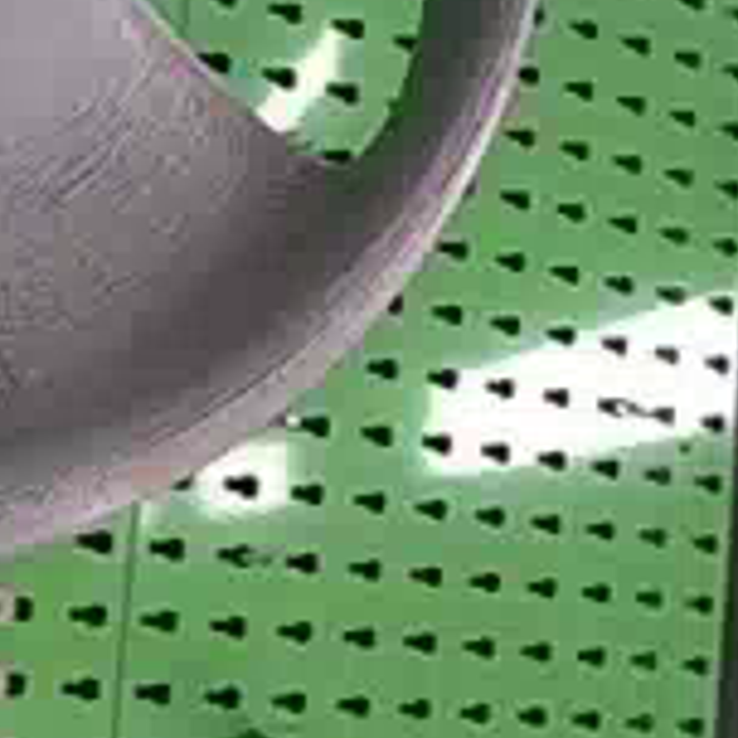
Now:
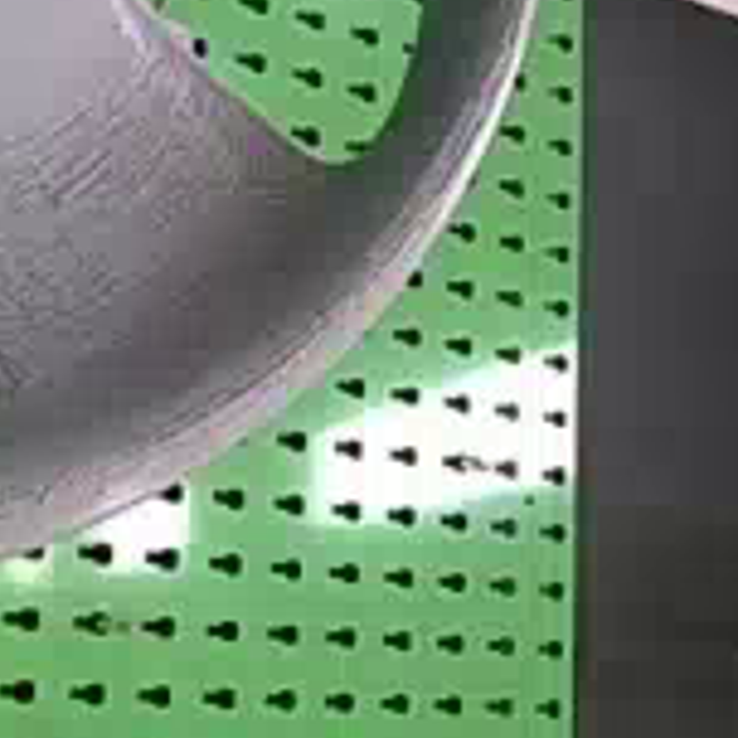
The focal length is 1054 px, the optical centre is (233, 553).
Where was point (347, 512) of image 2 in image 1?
[496, 453]
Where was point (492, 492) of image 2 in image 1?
[648, 439]
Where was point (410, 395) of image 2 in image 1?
[565, 335]
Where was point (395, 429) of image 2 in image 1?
[549, 370]
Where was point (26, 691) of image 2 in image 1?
[169, 621]
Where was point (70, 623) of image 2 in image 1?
[214, 555]
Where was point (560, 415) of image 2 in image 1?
[723, 360]
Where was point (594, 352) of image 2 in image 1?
out of view
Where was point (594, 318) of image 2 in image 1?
out of view
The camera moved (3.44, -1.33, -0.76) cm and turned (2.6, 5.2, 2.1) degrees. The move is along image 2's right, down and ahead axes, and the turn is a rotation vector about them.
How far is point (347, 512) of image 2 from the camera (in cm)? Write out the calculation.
In image 1: (496, 453)
Lens distortion: small
With the camera's turn undone = (496, 453) rotated by (-2.6, -5.2, -2.1) degrees = (393, 495)
Parallax in x = 393 - 347 = 46 px
Pixels from centre = 393 - 233 = 160 px
Depth = (focal length * move right - pixels from centre * move ahead) / parallax = (1054 * 3.44 - 160 * (-0.76)) / 46 = (3625.76 - (-121.6)) / 46 = 3747.36 / 46 = 81.5 cm
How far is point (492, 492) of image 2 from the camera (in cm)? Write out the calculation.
In image 1: (648, 439)
Lens distortion: small
With the camera's turn undone = (648, 439) rotated by (-2.6, -5.2, -2.1) degrees = (536, 477)
Parallax in x = 536 - 492 = 44 px
Pixels from centre = 536 - 233 = 303 px
Depth = (focal length * move right - pixels from centre * move ahead) / parallax = (1054 * 3.44 - 303 * (-0.76)) / 44 = (3625.76 - (-230.28)) / 44 = 3856.04 / 44 = 87.6 cm
